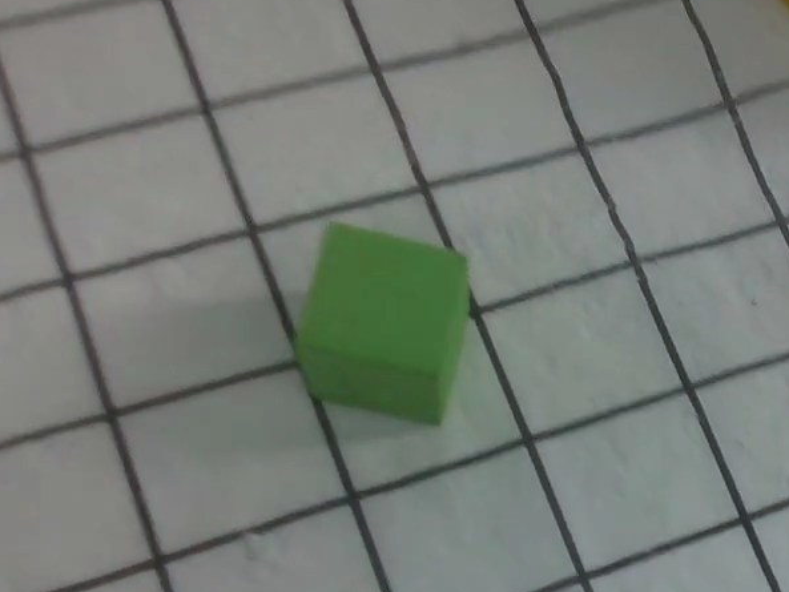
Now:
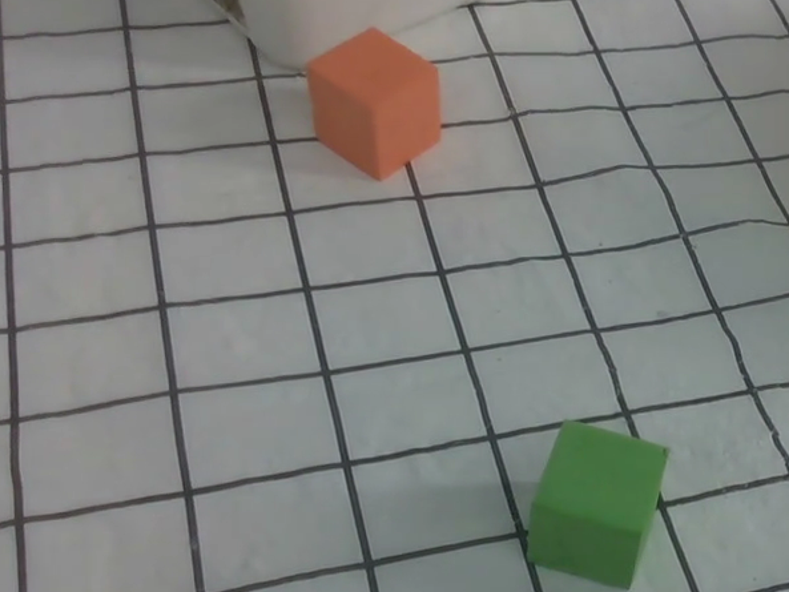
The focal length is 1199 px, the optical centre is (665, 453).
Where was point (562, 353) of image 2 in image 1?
[333, 104]
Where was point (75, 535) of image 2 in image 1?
out of view
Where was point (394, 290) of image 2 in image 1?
[103, 24]
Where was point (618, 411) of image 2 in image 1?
[412, 185]
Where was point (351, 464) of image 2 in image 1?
[75, 280]
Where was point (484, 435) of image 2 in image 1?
[242, 228]
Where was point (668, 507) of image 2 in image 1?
[484, 314]
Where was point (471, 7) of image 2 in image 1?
out of view
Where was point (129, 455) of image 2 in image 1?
out of view
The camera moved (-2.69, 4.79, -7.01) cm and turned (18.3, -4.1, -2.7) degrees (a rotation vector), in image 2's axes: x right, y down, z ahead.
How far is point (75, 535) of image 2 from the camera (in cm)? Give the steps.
In image 1: out of view, so can't triangulate
Estimated depth ≈ 36.8 cm
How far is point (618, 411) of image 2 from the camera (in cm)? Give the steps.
In image 1: (412, 185)
Lens distortion: small
Corrected for the turn = (412, 185) rotated by (-18.3, 4.1, 2.7) degrees = (509, 564)
Parallax in y = 564 − 411 = 153 px
Pixels from centre = 564 − 453 = 111 px
Depth = (focal length × move down − pixels from centre × move ahead) ÷ parallax = (1199 × 4.79 − 111 × (-7.01)) ÷ 153 = (5743.21 − (-778.11)) ÷ 153 = 6521.32 ÷ 153 = 42.6 cm
